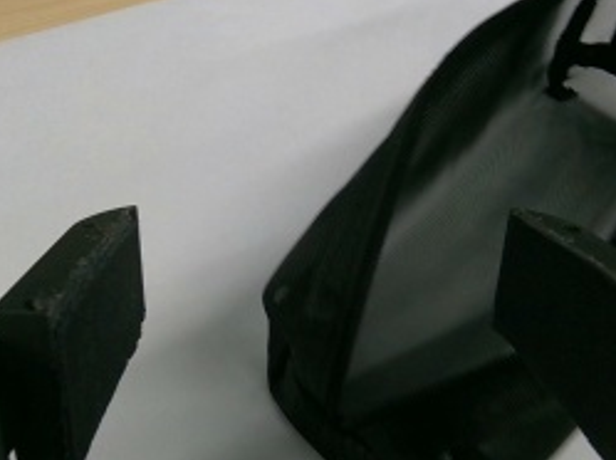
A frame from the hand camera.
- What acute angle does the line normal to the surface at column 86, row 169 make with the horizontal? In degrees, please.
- Around 84 degrees.
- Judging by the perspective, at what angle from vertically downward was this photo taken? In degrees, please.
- Around 36 degrees.
